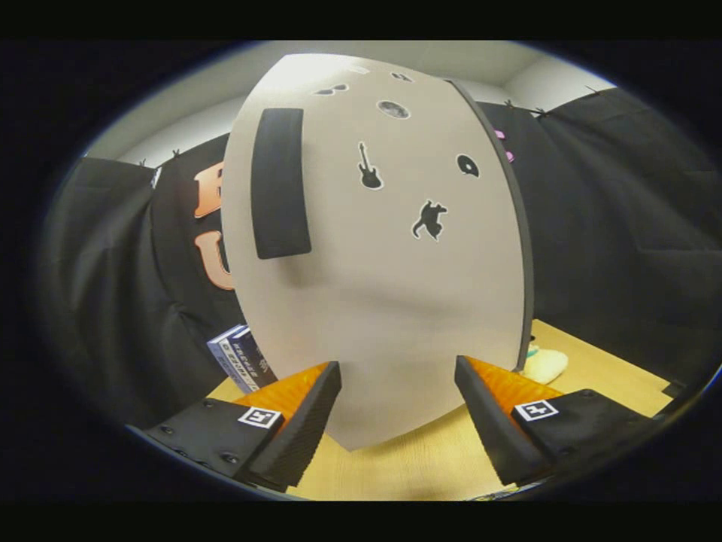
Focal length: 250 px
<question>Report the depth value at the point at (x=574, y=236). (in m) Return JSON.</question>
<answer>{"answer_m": 0.772}</answer>
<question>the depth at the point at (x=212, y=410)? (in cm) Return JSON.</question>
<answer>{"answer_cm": 7.2}</answer>
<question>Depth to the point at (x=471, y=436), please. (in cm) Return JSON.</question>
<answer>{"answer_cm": 35.5}</answer>
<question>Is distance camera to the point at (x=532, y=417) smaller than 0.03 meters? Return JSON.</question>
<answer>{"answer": false}</answer>
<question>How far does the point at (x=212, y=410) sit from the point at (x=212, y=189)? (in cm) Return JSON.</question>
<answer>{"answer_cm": 105.2}</answer>
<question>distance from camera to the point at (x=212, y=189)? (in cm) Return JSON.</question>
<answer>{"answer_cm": 83.7}</answer>
